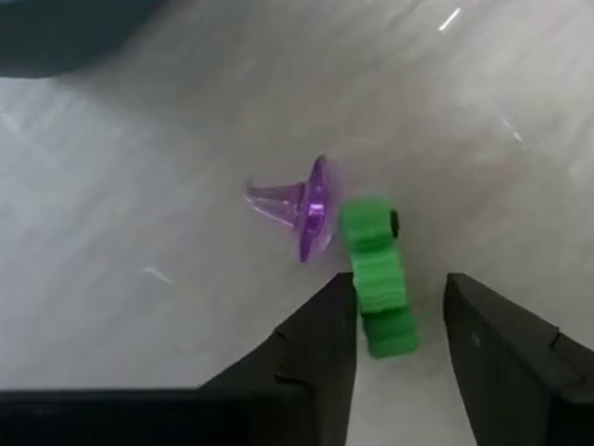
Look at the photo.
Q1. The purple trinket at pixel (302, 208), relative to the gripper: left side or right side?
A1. Left

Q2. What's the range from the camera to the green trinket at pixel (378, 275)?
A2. 0.09m

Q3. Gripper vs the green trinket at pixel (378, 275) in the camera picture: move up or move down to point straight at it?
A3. Up

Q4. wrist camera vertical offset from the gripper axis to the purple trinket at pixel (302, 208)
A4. Up 0.02m

